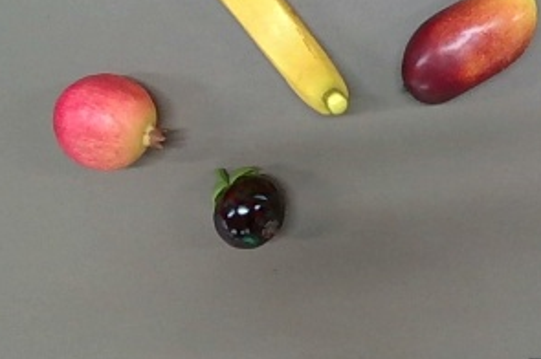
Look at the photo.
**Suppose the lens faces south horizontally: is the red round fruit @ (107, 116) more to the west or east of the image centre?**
east

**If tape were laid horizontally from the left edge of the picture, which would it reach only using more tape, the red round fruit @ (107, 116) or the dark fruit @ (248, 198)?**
the dark fruit

